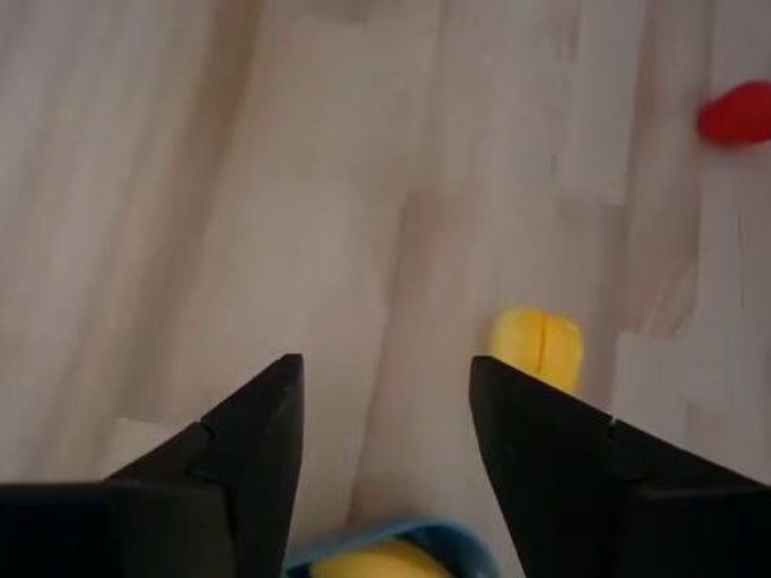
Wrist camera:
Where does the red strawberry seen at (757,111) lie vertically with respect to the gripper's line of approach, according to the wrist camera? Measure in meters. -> 0.053 m up
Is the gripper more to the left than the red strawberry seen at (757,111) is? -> yes
